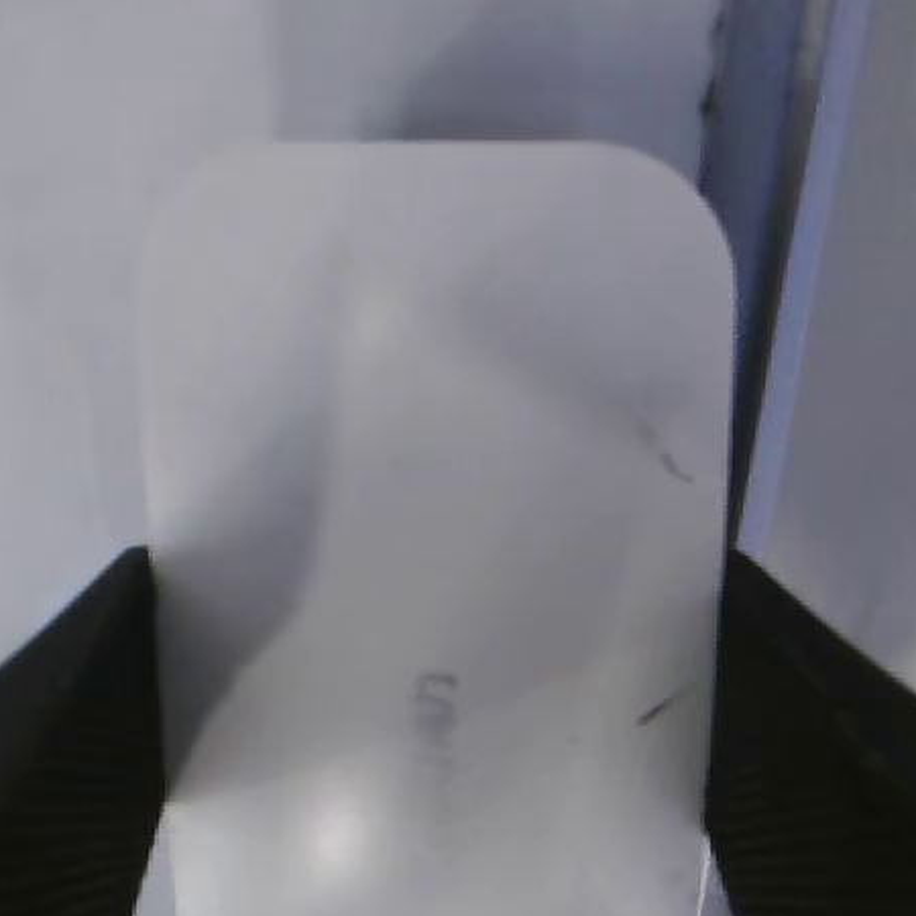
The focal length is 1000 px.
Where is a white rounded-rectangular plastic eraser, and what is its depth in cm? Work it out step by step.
Location: (438, 558)
Opposite edges: (149, 534), (723, 534)
Size in pixels = 723 - 149 = 574 px
Actual size ~ 5.9 cm
Distance = focal length * actual size / size in pixels = 1000 * 5.9 / 574 = 10.3 cm
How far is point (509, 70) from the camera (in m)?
0.13
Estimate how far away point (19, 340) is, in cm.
15.2
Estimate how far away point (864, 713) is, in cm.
8.2
